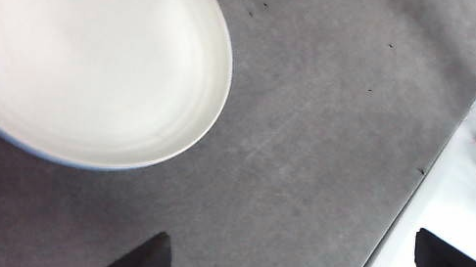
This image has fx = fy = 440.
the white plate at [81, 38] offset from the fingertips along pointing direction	20.5cm
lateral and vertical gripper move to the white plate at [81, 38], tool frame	14.6cm left, 2.7cm up
